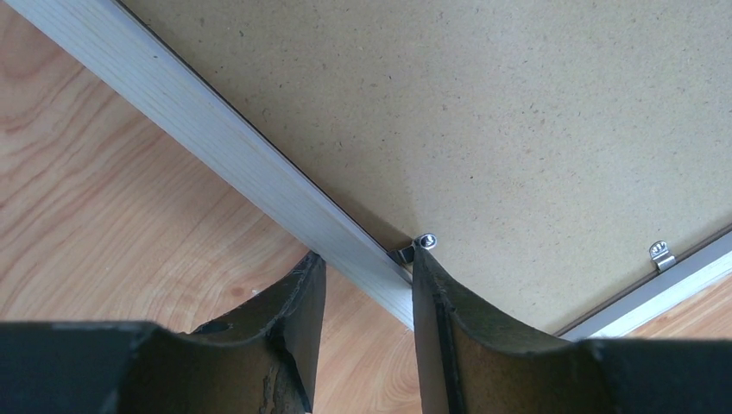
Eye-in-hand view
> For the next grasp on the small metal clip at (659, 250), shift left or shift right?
Right.
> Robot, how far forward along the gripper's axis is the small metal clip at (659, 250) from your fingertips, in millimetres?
14 millimetres.
